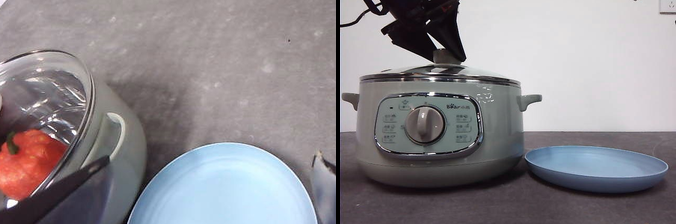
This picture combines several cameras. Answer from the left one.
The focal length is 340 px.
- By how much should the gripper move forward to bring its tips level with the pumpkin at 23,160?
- roughly 19.7cm
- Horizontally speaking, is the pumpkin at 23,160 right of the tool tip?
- no
